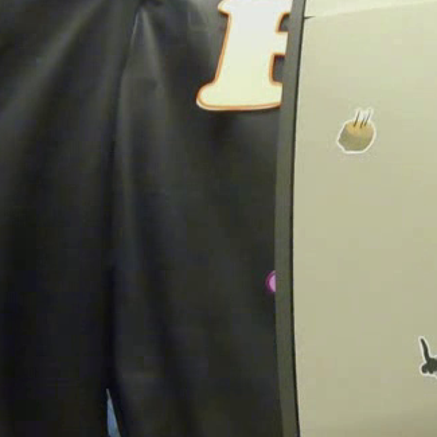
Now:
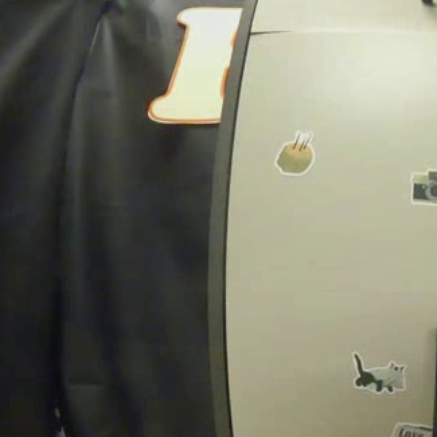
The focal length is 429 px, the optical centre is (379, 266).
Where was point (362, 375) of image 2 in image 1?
[428, 362]
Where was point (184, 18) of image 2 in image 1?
[225, 6]
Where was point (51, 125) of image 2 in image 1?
[97, 117]
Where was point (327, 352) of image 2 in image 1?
[393, 337]
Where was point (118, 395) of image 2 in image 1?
[172, 383]
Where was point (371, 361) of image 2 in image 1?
out of view
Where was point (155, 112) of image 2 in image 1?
[203, 99]
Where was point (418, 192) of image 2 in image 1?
out of view
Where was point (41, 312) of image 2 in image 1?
[93, 302]
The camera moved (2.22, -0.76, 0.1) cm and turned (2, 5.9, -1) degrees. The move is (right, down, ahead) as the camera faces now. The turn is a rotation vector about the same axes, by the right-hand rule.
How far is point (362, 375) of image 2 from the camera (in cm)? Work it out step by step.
Same point in image 1: (428, 362)
Lens distortion: too large to triangulate
Depth by eye ≈ 38.0 cm
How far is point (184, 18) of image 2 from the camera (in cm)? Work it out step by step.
Same point in image 1: (225, 6)
Lens distortion: too large to triangulate
Depth by eye ≈ 67.1 cm
